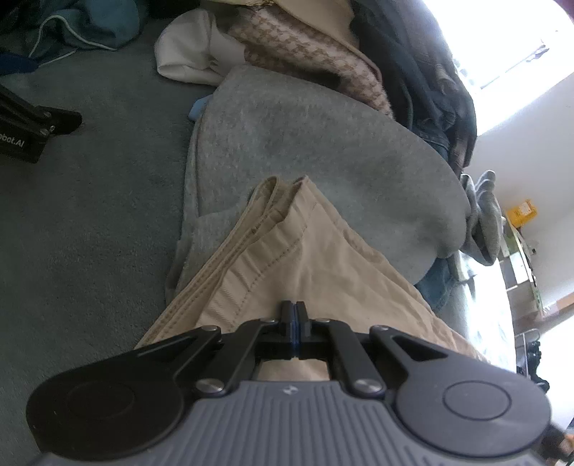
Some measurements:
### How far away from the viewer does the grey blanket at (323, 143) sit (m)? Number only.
0.226

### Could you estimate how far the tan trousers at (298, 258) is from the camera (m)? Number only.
0.143

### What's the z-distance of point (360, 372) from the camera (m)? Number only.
0.064

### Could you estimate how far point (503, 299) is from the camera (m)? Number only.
0.802

